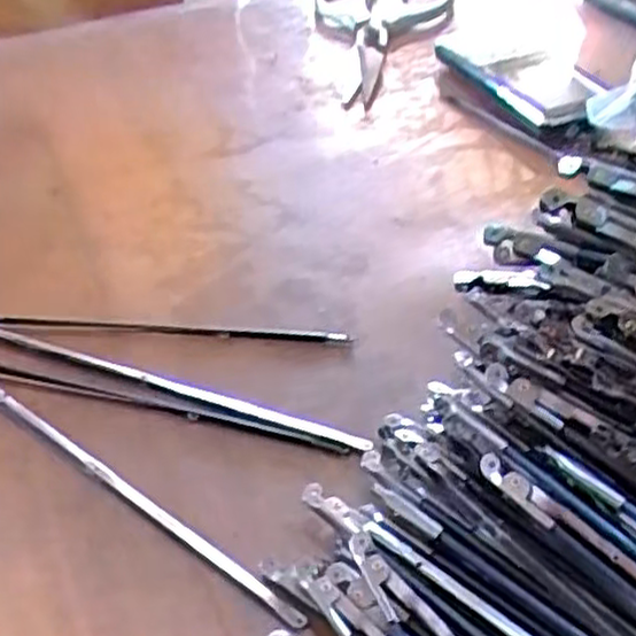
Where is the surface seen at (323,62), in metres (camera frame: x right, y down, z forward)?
(0.003, -0.160, 0.542)

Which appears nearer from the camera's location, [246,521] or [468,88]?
[246,521]

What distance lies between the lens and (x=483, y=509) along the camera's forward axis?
247 millimetres

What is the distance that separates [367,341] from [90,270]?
0.132m

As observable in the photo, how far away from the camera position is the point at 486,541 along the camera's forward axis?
0.800 ft

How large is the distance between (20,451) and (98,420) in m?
0.029

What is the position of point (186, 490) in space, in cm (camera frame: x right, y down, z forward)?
(-4.5, 5.9, 29.0)

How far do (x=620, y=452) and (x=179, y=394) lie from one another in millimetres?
164

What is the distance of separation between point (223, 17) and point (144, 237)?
27.6cm

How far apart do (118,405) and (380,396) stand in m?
0.099

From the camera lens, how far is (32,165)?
0.449 m

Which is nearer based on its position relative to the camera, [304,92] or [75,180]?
[75,180]

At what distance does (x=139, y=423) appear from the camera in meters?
0.316

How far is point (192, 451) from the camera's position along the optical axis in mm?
302

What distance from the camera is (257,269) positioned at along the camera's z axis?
0.380 metres

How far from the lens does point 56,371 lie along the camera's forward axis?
0.336m

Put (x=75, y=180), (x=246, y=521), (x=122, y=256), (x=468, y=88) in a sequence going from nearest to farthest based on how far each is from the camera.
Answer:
1. (x=246, y=521)
2. (x=122, y=256)
3. (x=75, y=180)
4. (x=468, y=88)

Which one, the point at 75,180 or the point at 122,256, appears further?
the point at 75,180

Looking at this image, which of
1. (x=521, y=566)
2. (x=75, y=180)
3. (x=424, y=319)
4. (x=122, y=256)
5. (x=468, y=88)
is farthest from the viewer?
(x=468, y=88)

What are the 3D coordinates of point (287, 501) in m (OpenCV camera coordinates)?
(-0.010, 0.061, 0.281)

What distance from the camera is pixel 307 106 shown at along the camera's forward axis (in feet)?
1.670

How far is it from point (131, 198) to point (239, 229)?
0.211 feet

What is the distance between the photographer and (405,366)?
0.331 meters
